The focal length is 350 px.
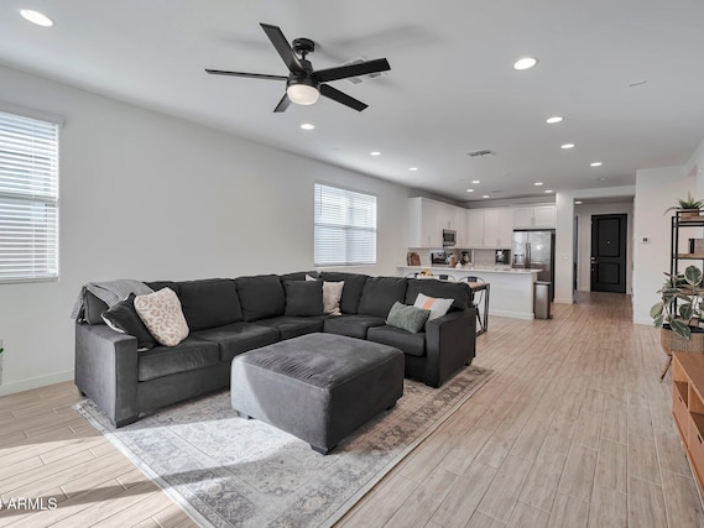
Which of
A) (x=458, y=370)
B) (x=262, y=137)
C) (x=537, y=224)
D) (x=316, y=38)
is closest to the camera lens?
(x=316, y=38)

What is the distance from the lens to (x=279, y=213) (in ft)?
16.9

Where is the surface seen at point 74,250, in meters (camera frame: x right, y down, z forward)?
(-2.54, -0.13, 3.32)

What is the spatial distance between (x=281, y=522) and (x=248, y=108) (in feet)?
11.5

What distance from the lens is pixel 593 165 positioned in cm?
555

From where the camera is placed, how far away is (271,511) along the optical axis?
1681 millimetres

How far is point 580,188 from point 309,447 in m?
8.13

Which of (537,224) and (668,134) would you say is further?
(537,224)

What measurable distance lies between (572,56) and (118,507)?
387cm

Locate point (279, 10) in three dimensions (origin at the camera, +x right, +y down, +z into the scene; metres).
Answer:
(-0.43, -1.52, 2.12)

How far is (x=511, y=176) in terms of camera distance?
6.48m

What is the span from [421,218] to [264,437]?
6.16 m

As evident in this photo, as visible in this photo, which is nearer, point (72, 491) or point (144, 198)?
point (72, 491)

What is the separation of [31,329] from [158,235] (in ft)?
4.37

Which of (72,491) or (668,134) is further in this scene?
(668,134)

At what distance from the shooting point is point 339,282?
4.49 meters

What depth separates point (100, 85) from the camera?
3227mm

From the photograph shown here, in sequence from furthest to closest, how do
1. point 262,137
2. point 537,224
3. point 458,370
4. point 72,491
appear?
point 537,224
point 262,137
point 458,370
point 72,491

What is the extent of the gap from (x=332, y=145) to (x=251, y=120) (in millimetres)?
1219

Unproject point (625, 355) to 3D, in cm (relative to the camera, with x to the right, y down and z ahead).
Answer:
(327, 109, 409)

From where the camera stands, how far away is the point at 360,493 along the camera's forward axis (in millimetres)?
1783

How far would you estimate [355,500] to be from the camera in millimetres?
1744

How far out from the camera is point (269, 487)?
72.9 inches
